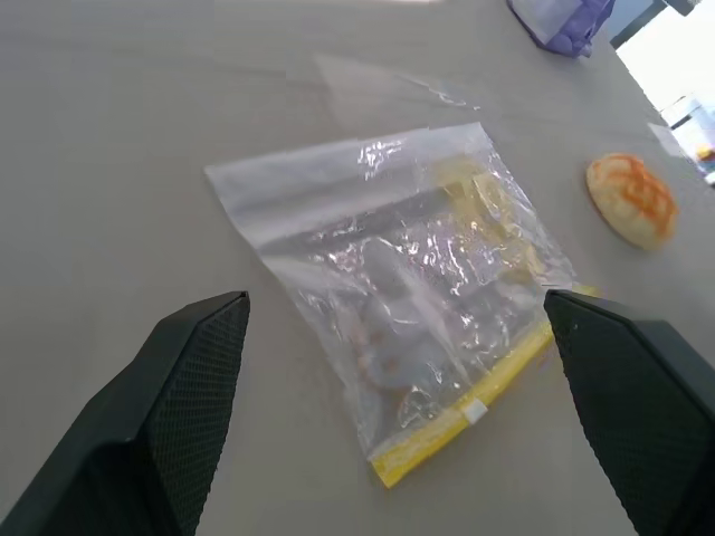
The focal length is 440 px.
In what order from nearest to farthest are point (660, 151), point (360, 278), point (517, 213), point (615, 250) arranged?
point (360, 278) < point (517, 213) < point (615, 250) < point (660, 151)

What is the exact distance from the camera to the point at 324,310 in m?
0.182

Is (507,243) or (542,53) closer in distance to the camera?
(507,243)

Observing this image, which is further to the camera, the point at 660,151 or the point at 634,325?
the point at 660,151

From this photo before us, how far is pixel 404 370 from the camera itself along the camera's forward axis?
0.191 m

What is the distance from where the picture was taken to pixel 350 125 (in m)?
0.249

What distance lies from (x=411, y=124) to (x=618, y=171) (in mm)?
215

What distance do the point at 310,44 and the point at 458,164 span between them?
0.120 m

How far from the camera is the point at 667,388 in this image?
6.3 cm

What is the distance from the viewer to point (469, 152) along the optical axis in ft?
1.007

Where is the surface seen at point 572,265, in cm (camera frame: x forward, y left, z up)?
(31.5, -15.5, 0.6)

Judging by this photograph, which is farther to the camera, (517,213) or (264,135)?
(517,213)

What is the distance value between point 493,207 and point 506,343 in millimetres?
98

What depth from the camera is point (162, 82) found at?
0.192 m

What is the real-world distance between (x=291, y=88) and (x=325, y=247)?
0.099m

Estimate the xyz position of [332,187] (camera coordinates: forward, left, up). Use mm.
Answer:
(218, 12, 43)

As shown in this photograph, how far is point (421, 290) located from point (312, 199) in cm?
6.9

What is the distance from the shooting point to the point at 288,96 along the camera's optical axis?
0.763 feet

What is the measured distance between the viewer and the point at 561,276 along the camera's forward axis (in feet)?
0.978

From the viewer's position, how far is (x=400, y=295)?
0.686 feet

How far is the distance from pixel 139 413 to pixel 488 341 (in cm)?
19.7

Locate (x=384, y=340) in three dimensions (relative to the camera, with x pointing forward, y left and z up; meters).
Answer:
(0.192, -0.012, -0.029)

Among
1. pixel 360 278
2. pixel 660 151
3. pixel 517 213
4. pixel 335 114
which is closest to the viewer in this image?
pixel 360 278
